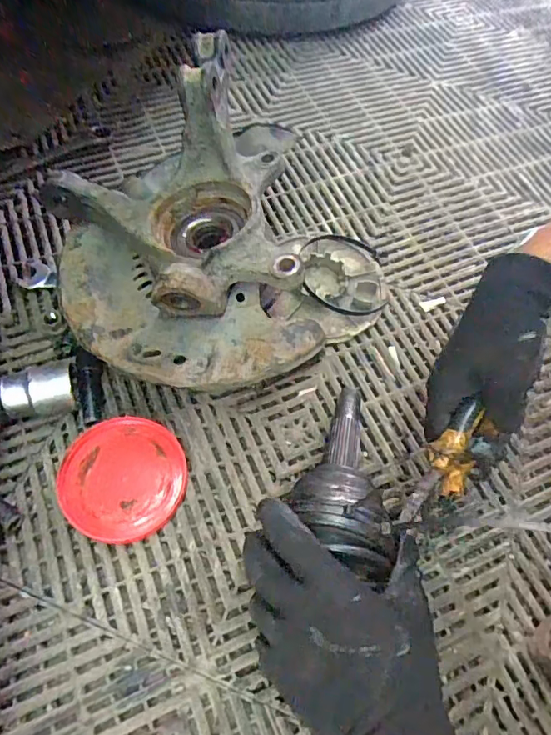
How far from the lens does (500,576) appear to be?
0.403 meters

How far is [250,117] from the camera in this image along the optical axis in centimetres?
64.4

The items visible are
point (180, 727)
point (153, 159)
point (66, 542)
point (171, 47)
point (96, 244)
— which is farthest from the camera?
point (171, 47)

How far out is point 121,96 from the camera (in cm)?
60.9

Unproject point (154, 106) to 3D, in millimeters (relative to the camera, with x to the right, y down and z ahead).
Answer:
(-152, -328, 619)

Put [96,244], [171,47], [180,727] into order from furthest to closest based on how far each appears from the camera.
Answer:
[171,47]
[96,244]
[180,727]

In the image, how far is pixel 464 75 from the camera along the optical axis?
0.720 meters

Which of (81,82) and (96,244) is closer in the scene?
(96,244)

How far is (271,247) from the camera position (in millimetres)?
390

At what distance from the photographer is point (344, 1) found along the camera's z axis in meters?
0.661

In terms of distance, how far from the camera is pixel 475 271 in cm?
55.2

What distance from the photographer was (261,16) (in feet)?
2.154

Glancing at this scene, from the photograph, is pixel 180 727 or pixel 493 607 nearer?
pixel 180 727

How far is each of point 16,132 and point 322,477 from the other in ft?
1.700

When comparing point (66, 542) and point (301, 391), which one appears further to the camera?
point (301, 391)

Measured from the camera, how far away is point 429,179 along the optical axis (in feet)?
2.015

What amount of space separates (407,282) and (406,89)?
0.333m

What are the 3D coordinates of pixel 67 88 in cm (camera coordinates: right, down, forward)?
(-25.5, -34.2, 60.6)

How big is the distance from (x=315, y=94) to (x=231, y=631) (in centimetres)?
63.9

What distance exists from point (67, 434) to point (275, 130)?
337 mm

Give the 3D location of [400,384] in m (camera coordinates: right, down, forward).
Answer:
(0.123, 0.017, 0.485)

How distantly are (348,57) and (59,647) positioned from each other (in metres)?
0.781

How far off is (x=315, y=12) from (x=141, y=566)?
70.9cm
